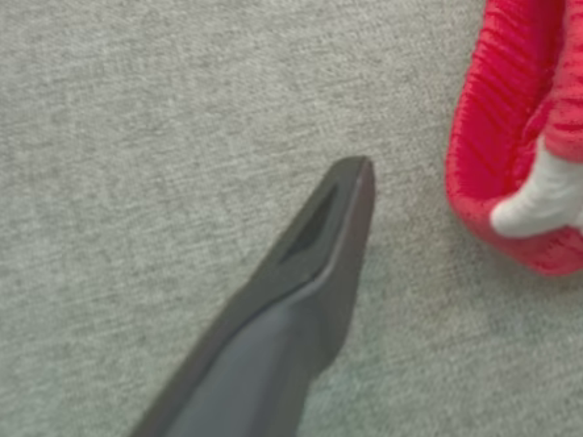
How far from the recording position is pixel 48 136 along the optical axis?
136mm

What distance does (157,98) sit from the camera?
0.452ft

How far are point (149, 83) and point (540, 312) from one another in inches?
3.53

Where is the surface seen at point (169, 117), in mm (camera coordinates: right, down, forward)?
(-23, -20, 136)

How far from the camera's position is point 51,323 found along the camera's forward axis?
0.124 meters

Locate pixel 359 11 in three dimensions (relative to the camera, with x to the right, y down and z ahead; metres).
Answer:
(0.015, -0.046, 0.143)

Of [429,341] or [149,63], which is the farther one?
[149,63]

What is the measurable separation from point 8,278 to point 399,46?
0.084m

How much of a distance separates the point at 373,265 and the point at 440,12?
6.1cm

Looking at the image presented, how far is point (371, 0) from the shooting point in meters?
0.144

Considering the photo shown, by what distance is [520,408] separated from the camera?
115 mm

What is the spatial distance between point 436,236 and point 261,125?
4.1 cm

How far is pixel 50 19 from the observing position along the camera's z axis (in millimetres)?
146

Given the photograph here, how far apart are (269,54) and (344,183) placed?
5.2 cm

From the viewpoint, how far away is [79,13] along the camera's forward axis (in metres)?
0.147

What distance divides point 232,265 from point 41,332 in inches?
1.24

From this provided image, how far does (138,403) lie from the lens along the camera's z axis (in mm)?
119

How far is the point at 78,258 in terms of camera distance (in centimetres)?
12.8

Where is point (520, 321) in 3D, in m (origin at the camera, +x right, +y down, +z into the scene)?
(0.043, 0.020, 0.119)
